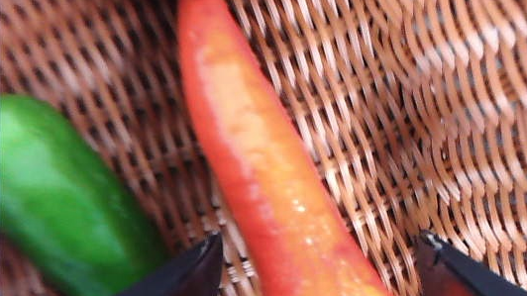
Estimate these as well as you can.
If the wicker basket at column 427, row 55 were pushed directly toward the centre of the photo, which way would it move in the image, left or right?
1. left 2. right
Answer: 1
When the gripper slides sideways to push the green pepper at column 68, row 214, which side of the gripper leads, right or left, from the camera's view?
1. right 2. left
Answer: 2
